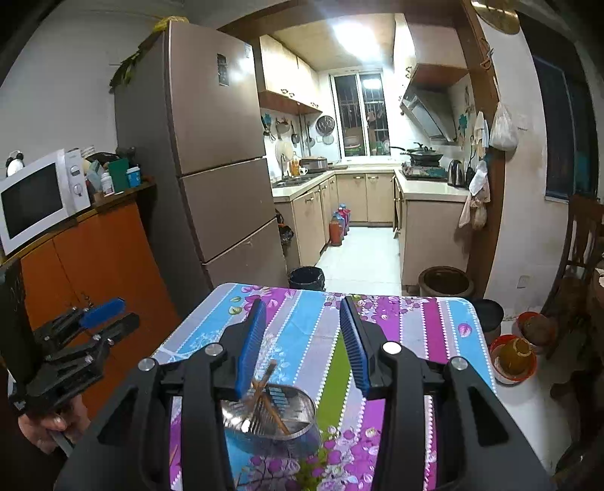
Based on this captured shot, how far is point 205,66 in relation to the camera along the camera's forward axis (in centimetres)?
67.8

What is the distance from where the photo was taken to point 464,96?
1107 millimetres

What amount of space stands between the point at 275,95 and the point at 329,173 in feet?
4.109

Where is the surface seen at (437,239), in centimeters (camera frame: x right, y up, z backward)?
(93.1, 6.9, -142.0)

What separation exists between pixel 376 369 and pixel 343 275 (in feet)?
6.886

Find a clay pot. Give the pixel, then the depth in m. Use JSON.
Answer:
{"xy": [446, 283], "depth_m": 1.389}

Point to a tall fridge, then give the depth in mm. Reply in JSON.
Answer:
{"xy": [219, 158], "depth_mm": 869}

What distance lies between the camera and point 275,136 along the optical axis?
98.14 inches

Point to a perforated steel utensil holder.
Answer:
(268, 421)

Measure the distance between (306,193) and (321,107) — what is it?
1756 millimetres

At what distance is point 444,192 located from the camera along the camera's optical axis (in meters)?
1.314

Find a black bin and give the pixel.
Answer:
[306,278]

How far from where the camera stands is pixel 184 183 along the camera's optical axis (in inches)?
29.03

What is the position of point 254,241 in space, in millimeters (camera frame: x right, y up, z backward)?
(-248, 42, -1147)

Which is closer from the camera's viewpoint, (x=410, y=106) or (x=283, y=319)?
(x=283, y=319)

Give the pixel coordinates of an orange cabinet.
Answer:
[94,271]

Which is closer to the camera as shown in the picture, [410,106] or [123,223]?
[123,223]

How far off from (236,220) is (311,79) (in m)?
2.621

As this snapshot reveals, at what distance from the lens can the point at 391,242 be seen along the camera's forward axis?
259.6cm

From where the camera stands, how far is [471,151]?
4.043ft

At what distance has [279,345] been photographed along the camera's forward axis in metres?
0.492

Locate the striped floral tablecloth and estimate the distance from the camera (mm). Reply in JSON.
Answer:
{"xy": [434, 332], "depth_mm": 441}

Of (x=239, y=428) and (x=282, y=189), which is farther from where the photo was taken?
(x=282, y=189)
